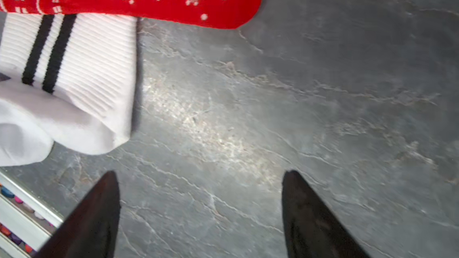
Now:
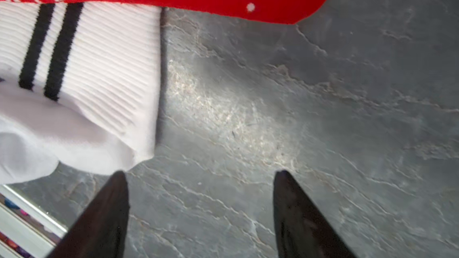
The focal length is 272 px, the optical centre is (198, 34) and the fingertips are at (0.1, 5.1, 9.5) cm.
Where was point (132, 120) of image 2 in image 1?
[112, 106]
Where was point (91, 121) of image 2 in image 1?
[80, 108]
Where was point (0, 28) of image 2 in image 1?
[9, 35]
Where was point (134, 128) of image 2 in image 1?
[114, 113]
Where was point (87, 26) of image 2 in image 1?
[79, 32]
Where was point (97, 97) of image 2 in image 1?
[85, 89]
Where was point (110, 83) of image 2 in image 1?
[96, 77]
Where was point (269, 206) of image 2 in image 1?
[225, 182]
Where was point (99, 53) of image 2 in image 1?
[87, 53]
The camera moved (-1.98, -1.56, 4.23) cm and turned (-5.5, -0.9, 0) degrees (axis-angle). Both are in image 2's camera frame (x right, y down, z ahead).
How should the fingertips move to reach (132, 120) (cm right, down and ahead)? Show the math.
In image 1: (112, 106)
Lens distortion: small
Corrected for the turn = (112, 106) rotated by (5.5, 0.9, 0) degrees = (118, 78)
Disparity in y = 78 - 120 = -42 px
Pixels from centre = 78 - 34 = 44 px
Depth = (focal length * move down - pixels from centre * move ahead) / disparity = (272 * (-1.56) - 44 * 4.23) / (-42) = (-424.32 - 186.12) / (-42) = -610.44 / (-42) = 14.5 cm
Right of the camera ≈ -3.5 cm
Down from the camera ≈ 4.3 cm
From the fingertips = (right, down, depth) - fingertips = (-3.5, 4.3, 14.5) - (0.1, 5.1, 9.5) = (-3.6, -0.8, 5.0) cm
If I closed now, would that point be between the fingertips? no
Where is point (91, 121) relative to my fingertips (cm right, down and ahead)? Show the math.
In image 1: (80, 108)
Lens distortion: small
Corrected for the turn = (80, 108) rotated by (5.5, 0.9, 0) degrees = (87, 80)
Disparity in y = 80 - 121 = -41 px
Pixels from centre = 80 - 34 = 46 px
Depth = (focal length * move down - pixels from centre * move ahead) / disparity = (272 * (-1.56) - 46 * 4.23) / (-41) = (-424.32 - 194.58) / (-41) = -618.9 / (-41) = 15.1 cm
Right of the camera ≈ -5.9 cm
Down from the camera ≈ 4.5 cm
From the fingertips = (right, down, depth) - fingertips = (-5.9, 4.5, 15.1) - (0.1, 5.1, 9.5) = (-6.0, -0.6, 5.6) cm
If I closed now, would that point be between the fingertips? no
